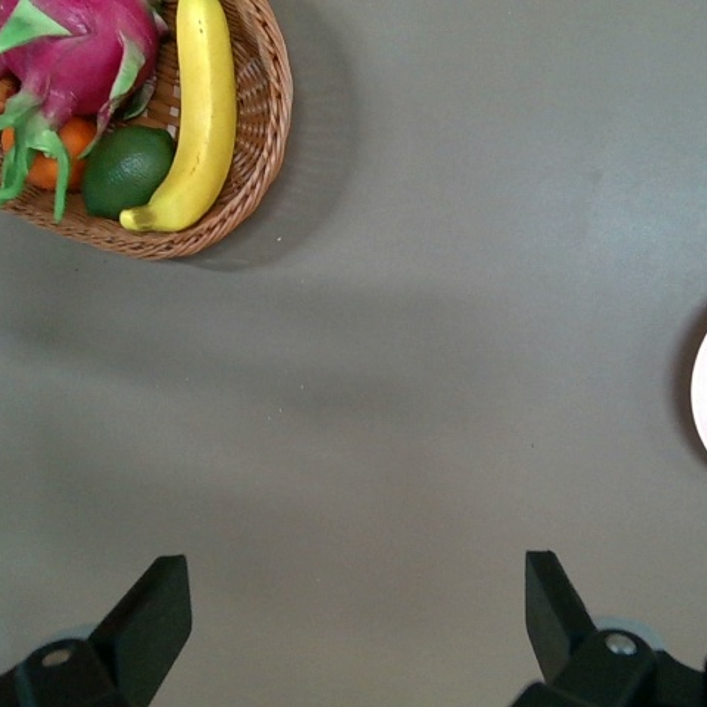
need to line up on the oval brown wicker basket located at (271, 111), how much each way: Left 3.1 inches, then up 8.2 inches.
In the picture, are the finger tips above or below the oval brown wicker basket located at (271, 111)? Below.
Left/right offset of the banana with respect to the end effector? Left 5.8 inches.
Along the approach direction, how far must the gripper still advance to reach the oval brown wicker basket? 11.1 inches.
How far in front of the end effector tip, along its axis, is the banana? 11.9 inches.
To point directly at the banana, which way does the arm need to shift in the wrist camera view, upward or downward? Up.
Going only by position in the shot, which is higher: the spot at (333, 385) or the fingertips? The spot at (333, 385).
